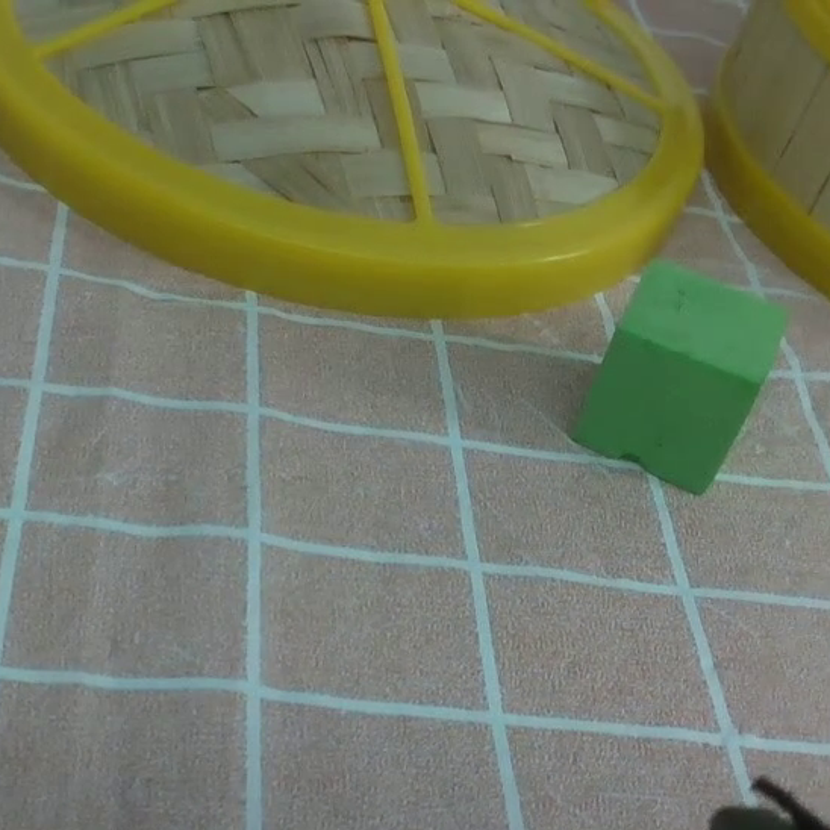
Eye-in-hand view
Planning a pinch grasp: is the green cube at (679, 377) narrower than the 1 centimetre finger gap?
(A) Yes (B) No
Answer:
B
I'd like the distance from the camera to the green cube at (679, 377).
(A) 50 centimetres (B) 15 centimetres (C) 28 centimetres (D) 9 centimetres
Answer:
C
